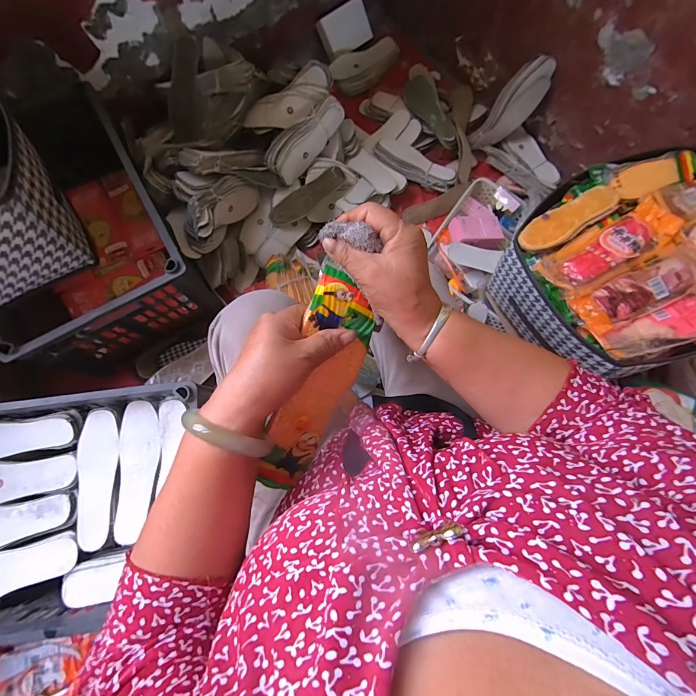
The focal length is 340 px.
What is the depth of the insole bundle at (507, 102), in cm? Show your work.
Endpoints: (550, 55), (478, 149)
True size ≈ 31.2 cm
Apparent size = √((550 − 478)² + (149 − 55)²) = 118 px
Depth = focal length × true size / apparent size = 340 × 31.2 / 118 = 89.9 cm
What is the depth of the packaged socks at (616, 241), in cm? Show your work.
Endpoints: (554, 285), (686, 210)
True size ≈ 25.1 cm
Apparent size = √((686 − 554)² + (285 − 210)²) = 152 px
Depth = focal length × true size / apparent size = 340 × 25.1 / 152 = 56.1 cm
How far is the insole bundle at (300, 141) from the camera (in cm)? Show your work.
Endpoints: (341, 104), (273, 172)
True size ≈ 23.8 cm
Apparent size = √((341 − 273)² + (172 − 104)²) = 96 px
Depth = focal length × true size / apparent size = 340 × 23.8 / 96 = 84.3 cm
